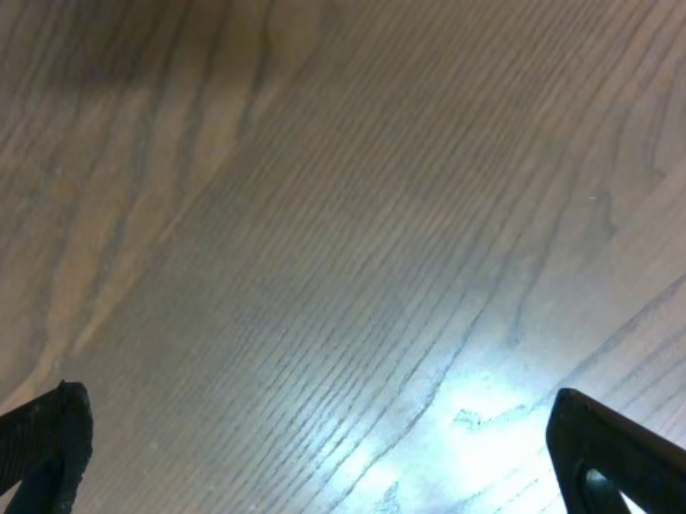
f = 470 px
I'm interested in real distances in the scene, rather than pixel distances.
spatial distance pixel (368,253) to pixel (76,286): 15.1 cm
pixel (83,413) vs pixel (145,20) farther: Pixel (145,20)
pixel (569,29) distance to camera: 23.1 cm
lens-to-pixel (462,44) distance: 22.8 cm
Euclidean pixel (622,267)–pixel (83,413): 25.9 cm
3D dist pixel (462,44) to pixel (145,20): 15.3 cm
